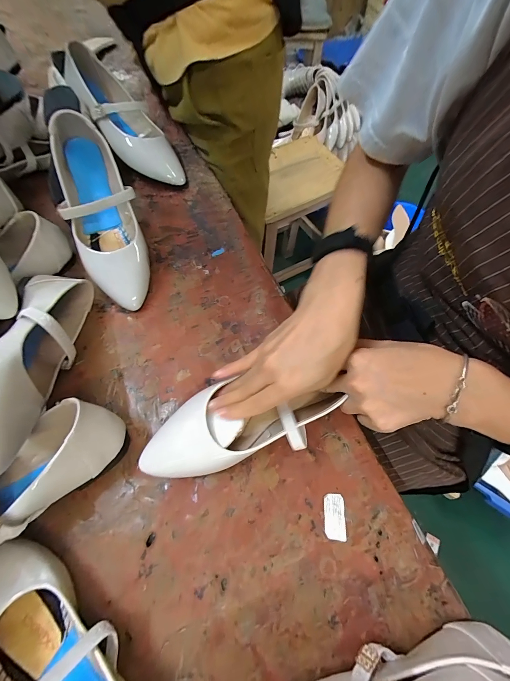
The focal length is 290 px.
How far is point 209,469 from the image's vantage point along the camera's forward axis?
27.9 cm

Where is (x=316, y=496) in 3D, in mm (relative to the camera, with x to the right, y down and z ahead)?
(64, 160, 293)

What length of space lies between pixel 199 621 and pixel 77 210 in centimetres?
44.5

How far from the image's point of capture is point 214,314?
1.253ft

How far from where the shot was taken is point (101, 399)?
32.9 centimetres

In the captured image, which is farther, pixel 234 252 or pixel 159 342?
pixel 234 252

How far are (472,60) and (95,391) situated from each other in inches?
16.84

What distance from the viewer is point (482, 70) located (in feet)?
0.606

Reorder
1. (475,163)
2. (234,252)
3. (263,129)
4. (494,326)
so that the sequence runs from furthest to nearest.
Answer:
(263,129), (234,252), (494,326), (475,163)

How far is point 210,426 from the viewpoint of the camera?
0.930 ft

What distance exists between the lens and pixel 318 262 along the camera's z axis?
284 mm

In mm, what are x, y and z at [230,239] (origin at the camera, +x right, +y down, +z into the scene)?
(-38, -152, 431)

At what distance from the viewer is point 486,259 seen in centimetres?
20.0

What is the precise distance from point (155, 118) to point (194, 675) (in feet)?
2.561

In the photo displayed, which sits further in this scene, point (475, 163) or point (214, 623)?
point (214, 623)

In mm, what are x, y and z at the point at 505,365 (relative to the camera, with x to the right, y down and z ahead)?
(231, 23, 262)

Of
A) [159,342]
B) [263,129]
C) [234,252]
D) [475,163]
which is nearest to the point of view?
[475,163]

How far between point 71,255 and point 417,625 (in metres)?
0.565

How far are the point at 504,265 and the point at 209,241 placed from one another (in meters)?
0.355

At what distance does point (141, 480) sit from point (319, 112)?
3.695 feet

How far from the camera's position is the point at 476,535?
128.3 cm

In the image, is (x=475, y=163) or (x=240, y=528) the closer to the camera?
(x=475, y=163)

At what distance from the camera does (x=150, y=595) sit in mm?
255
